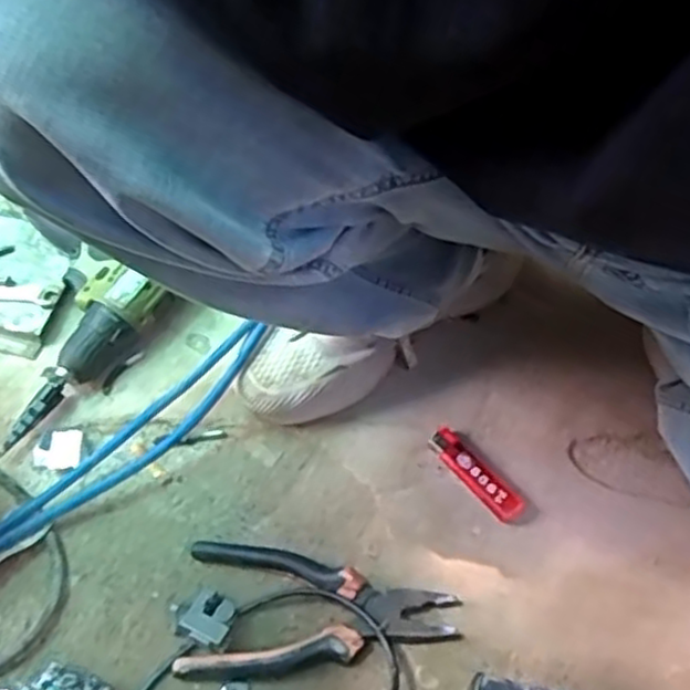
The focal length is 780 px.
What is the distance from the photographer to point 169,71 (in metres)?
0.26

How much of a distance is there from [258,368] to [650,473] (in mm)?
317

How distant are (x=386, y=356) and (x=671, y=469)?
0.784 feet

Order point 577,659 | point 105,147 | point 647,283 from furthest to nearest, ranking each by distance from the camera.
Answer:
point 577,659
point 647,283
point 105,147

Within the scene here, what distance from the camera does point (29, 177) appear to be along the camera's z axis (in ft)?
0.96

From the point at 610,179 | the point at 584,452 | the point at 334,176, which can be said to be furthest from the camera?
the point at 584,452

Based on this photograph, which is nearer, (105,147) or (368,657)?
(105,147)

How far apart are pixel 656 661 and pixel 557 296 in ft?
0.98

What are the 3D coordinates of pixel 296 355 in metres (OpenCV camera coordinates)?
(-0.038, 0.007, 0.620)

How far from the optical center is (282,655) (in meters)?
0.54

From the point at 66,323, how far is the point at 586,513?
458mm

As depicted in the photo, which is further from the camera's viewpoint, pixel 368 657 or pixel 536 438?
pixel 536 438

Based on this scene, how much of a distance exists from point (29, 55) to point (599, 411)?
519 mm

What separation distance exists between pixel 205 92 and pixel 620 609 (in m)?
0.46

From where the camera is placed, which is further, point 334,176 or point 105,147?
point 334,176

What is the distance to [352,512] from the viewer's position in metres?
0.61

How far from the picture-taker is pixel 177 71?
0.869 ft

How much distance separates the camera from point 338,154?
1.054 ft

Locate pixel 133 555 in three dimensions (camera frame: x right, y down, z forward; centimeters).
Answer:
(-15.8, 15.6, 59.6)

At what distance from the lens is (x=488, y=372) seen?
0.66 meters

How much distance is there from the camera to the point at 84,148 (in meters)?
0.27

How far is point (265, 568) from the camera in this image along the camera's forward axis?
582 mm

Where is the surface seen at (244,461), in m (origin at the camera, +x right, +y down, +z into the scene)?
(-0.080, 0.092, 0.632)
